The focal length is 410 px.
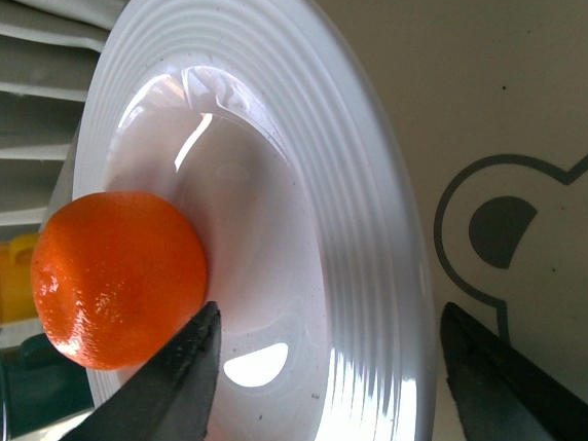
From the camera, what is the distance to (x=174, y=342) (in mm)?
82

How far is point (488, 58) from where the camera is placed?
93 mm

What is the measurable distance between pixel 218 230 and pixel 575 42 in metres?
0.13

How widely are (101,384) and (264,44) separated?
0.20 metres

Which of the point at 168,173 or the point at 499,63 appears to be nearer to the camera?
the point at 499,63

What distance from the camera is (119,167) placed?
198 mm

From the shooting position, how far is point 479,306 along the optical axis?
0.10m

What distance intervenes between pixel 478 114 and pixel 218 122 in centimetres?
9.8

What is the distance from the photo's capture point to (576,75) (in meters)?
0.08

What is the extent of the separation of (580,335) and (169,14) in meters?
0.14

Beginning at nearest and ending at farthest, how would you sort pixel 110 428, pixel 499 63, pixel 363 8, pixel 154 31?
pixel 110 428 < pixel 499 63 < pixel 363 8 < pixel 154 31

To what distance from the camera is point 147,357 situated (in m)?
0.16

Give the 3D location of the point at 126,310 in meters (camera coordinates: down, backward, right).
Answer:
(0.033, -0.147, -0.060)

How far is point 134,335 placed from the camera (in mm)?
151

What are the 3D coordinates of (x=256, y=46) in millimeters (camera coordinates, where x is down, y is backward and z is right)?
(-44, -104, -10)

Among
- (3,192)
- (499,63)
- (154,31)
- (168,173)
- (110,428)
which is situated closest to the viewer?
(110,428)

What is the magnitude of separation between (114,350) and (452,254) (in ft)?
0.41

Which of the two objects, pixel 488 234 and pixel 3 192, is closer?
pixel 488 234

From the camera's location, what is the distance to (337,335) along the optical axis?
9.3cm

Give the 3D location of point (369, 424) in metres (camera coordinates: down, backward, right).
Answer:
(0.044, -0.088, 0.016)

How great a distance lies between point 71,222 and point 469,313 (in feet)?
0.45

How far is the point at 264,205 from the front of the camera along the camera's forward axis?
15.0 centimetres

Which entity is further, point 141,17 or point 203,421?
point 141,17
